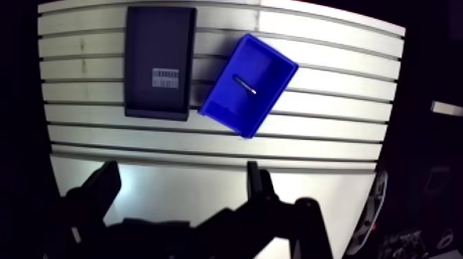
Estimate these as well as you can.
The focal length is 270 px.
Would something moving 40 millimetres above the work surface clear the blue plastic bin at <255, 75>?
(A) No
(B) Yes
(A)
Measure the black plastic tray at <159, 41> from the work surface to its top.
28 millimetres.
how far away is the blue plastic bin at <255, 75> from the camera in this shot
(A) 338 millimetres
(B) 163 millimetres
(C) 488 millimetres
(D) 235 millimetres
(C)
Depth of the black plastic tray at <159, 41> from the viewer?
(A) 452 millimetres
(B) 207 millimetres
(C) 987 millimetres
(A)
